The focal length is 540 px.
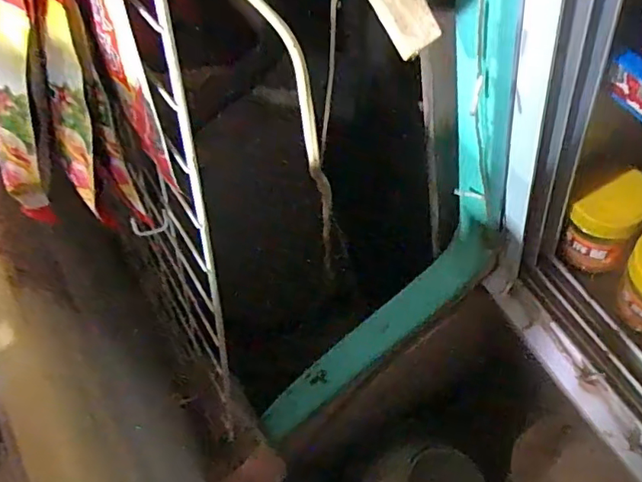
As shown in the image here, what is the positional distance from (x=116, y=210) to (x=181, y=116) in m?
0.153

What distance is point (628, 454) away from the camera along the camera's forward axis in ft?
1.301

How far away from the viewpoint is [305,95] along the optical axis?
1.102ft

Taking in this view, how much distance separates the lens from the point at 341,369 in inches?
21.70

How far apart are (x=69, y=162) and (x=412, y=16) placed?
26.2cm

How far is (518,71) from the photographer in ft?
1.062

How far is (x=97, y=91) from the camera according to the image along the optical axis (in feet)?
1.208

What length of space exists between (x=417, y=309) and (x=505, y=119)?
23.6cm

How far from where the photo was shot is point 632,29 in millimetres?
326

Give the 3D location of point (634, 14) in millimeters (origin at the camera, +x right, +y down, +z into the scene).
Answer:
(203, -146, 325)

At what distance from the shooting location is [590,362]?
429 millimetres

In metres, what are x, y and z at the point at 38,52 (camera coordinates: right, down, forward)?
(-0.156, -0.107, 0.352)

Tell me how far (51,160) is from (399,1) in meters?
0.267

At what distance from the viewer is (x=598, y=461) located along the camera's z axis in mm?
425

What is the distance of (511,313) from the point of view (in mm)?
489

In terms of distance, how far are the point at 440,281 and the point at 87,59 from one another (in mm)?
340

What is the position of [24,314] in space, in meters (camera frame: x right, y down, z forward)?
(-0.200, 0.054, 0.416)
